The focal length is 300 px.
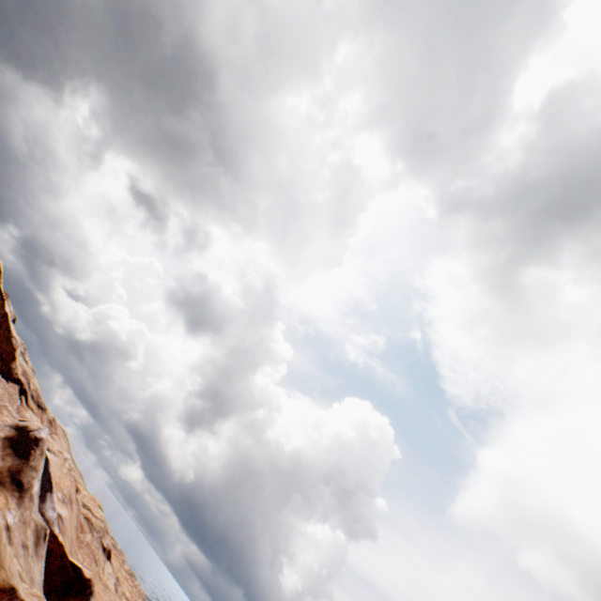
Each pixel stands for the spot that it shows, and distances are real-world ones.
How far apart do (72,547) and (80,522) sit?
4.32 m

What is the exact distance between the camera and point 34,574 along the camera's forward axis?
17.3 m

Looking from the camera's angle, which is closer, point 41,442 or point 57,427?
point 41,442

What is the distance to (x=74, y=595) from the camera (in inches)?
874

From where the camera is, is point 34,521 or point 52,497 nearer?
point 34,521

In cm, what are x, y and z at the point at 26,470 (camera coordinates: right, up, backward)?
(-1721, -1071, -1889)

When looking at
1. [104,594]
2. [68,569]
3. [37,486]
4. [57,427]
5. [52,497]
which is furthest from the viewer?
[57,427]

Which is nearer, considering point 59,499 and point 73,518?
point 59,499

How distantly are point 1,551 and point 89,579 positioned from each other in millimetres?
23602

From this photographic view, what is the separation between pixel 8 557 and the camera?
24.5 ft

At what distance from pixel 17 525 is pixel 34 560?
2966 millimetres

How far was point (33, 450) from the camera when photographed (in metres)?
19.7

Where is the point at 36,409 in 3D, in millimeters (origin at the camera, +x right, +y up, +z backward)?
(-39998, -16553, -45469)

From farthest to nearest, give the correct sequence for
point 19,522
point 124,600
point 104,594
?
point 124,600
point 104,594
point 19,522

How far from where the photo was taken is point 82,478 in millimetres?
53938

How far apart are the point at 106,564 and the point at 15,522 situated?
78.9 ft

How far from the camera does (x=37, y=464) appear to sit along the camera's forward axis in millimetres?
19719

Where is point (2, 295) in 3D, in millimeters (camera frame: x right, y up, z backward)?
(-39377, 682, -39688)

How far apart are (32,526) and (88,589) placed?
912 cm

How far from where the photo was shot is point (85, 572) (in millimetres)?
22969

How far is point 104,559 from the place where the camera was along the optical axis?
108 ft

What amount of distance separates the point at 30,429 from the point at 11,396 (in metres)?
10.3

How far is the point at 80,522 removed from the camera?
31078 mm
